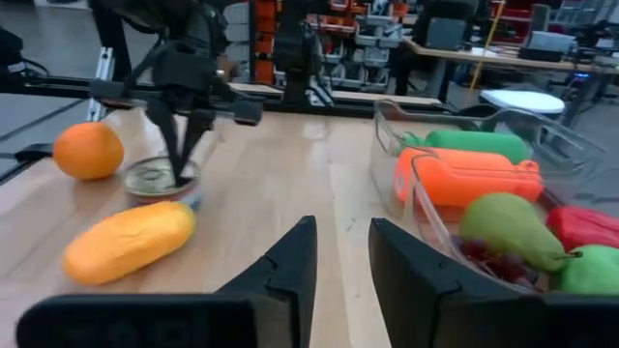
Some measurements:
Along where the gripper points, the separation between its tips and the small can seen at (151, 188) is twenty-three centimetres.
Relative to the gripper, the pear seen at (501, 221) is on the right.
The z-distance from the camera to the pear seen at (501, 221) is twenty-nine centimetres.
Horizontally, the small can seen at (151, 188) is offset from the gripper to the left.
